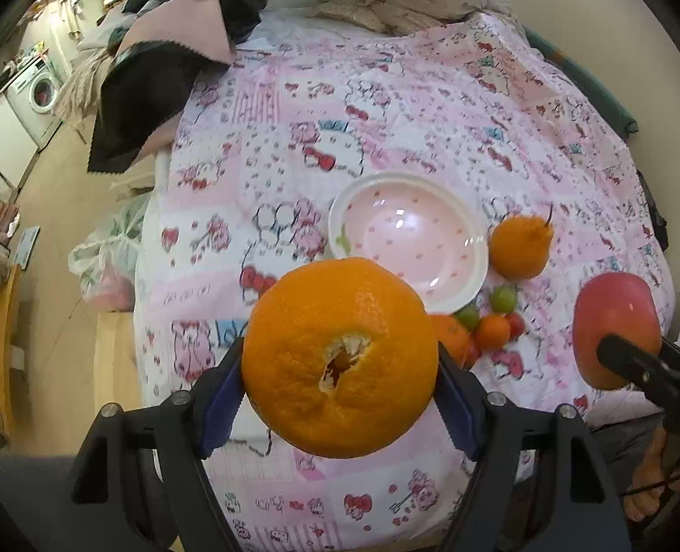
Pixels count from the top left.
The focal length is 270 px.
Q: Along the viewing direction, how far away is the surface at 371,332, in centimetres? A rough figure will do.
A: That's 8 cm.
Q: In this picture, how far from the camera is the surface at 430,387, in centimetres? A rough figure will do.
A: 9 cm or so.
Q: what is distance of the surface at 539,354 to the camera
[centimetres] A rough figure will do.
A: 28 cm.
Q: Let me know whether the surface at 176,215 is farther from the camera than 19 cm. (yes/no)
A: Yes.
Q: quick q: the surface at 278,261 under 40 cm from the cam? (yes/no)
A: Yes.
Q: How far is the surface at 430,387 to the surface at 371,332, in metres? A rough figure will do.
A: Estimated: 0.03 m.
